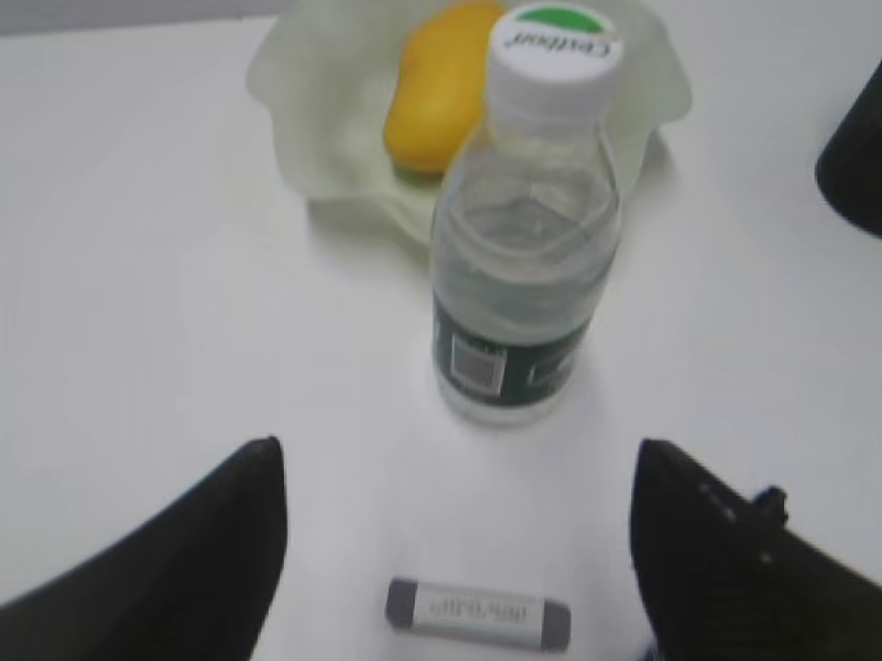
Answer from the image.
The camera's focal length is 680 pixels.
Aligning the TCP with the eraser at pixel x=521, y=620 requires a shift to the right.
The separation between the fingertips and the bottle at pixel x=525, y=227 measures 8.9 cm.
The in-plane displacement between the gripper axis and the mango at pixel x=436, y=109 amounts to 0.7 cm to the left and 4.8 cm up.
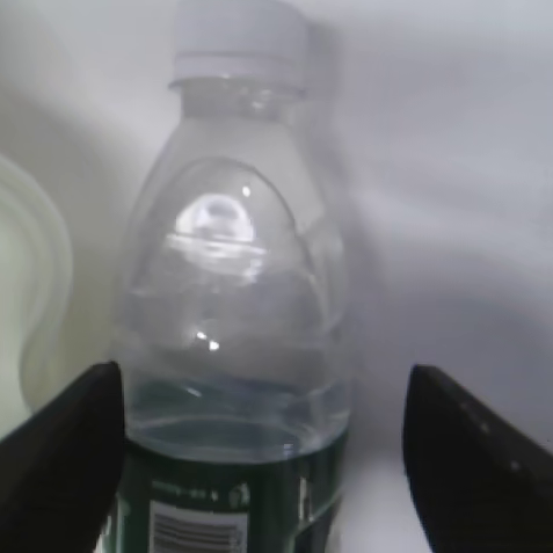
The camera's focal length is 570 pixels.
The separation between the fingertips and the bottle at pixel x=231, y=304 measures 4.1 cm.
